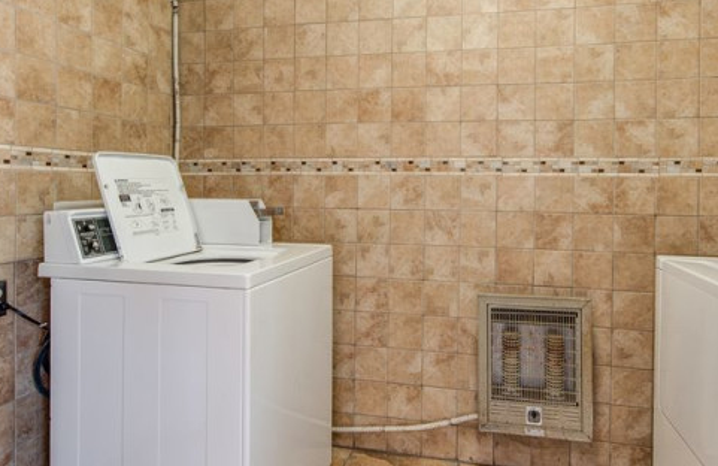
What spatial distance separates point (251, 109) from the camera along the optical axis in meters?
2.61

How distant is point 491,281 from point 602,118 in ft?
2.60

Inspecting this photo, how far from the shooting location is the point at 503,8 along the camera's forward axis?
231 cm

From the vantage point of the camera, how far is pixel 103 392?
174 cm

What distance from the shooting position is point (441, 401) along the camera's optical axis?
8.19 feet

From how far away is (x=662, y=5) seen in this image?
7.20 ft

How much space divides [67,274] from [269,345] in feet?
2.16

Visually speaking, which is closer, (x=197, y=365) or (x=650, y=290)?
(x=197, y=365)

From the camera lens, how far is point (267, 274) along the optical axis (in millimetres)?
1739

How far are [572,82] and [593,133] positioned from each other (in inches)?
8.7

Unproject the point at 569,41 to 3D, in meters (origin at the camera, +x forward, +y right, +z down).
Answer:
(2.27, 0.85, -0.78)

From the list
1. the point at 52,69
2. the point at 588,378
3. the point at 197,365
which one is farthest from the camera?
the point at 588,378

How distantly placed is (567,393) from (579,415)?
0.09 metres

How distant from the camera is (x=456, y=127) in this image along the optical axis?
2.40 meters

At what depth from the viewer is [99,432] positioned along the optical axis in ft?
5.76

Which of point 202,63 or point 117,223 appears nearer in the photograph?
point 117,223

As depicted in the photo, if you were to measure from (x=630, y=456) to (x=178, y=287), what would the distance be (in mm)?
1893

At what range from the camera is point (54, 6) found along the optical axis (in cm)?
194

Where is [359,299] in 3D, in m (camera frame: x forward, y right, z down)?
(2.55, 0.00, 0.29)

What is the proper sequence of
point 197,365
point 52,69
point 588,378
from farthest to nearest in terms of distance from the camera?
point 588,378, point 52,69, point 197,365

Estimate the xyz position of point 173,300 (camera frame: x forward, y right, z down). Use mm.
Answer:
(1655, -537, 193)

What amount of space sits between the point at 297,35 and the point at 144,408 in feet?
5.48

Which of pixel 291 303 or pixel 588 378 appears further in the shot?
pixel 588 378
